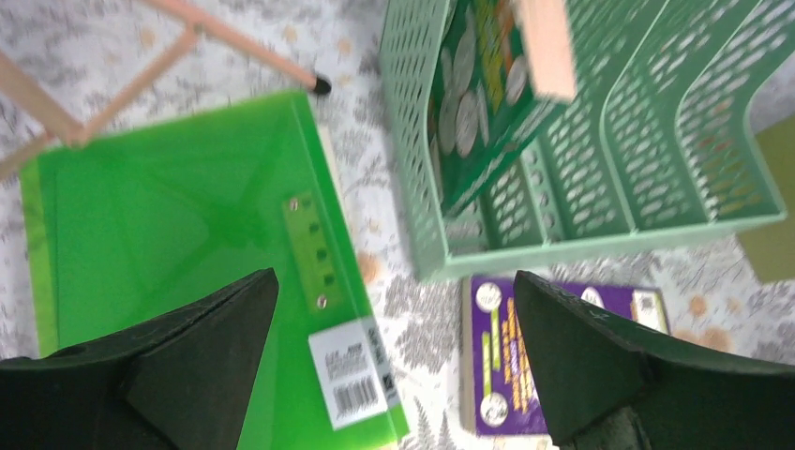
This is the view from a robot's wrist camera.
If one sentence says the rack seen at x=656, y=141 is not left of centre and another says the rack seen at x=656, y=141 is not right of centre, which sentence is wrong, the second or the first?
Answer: the second
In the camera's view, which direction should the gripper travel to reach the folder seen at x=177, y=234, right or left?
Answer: left
